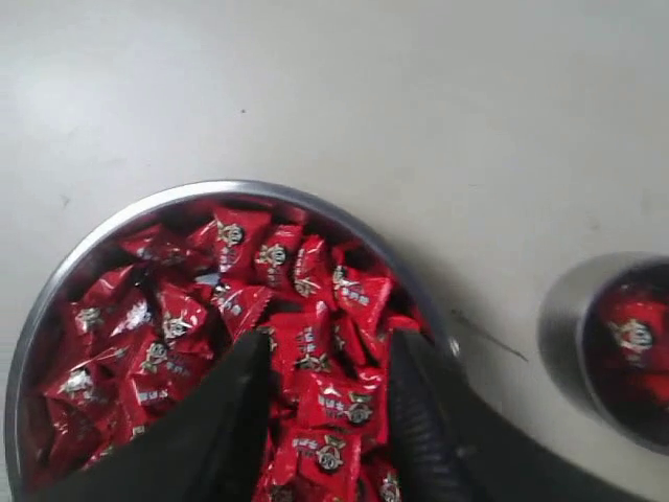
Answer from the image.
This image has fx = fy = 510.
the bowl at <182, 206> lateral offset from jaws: left by 3.0 inches
